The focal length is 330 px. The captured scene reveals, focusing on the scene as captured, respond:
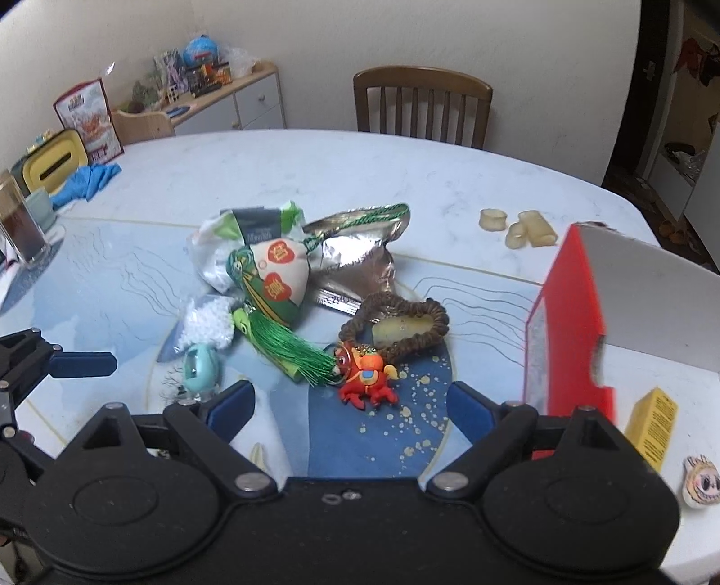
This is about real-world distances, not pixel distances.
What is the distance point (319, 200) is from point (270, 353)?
0.224 m

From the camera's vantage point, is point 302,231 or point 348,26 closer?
point 302,231

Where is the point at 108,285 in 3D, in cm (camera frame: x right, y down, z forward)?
(-29.2, -2.5, 32.0)

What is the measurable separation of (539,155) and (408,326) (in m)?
1.144

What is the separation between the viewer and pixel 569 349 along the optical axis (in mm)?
157

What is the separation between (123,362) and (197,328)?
0.092 m

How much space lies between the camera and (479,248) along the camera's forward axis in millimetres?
323

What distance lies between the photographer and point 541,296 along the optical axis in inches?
8.76

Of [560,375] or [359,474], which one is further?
[359,474]

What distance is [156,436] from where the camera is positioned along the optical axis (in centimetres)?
7.5

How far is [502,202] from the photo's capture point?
14.88 inches

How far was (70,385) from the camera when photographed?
9.23 inches

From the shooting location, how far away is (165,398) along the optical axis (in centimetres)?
23.0

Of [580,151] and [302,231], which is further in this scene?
[580,151]

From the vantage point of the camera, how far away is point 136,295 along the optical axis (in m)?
0.306

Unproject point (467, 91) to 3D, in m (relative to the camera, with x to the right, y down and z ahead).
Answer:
(0.355, -0.673, 0.846)

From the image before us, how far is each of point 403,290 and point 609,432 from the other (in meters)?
0.233

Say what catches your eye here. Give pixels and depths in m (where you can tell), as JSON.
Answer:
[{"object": "red crab keychain", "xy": [367, 380], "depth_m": 0.218}, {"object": "yellow packet", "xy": [653, 428]}, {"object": "small cartoon-face charm", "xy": [700, 484]}]
